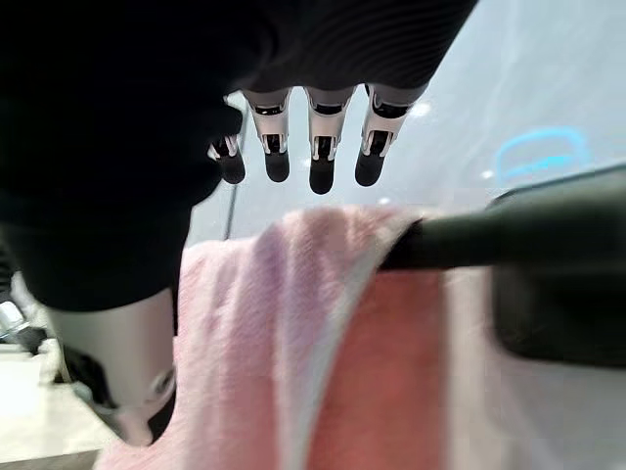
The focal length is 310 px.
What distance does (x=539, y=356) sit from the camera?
11.9cm

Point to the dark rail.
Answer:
[460,236]

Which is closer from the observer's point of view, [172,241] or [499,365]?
[172,241]

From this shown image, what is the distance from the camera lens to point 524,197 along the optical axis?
0.092 m

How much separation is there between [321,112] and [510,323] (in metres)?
0.117

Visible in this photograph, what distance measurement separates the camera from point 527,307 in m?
0.119

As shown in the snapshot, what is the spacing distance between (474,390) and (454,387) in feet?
0.034

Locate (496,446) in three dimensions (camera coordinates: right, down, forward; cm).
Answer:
(8.5, 8.5, 13.3)

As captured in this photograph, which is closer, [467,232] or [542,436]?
[467,232]

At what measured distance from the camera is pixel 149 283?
0.065m

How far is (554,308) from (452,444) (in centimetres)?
7.2

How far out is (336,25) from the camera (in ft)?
0.229

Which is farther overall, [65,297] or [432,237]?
[432,237]

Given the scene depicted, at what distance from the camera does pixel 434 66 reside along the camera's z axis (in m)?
0.086

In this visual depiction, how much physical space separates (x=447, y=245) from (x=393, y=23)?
6.6 cm

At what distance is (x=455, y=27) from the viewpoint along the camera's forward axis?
7.5 centimetres

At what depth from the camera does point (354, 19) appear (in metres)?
0.069

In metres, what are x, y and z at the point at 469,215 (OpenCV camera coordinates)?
(0.056, -0.011, 0.102)
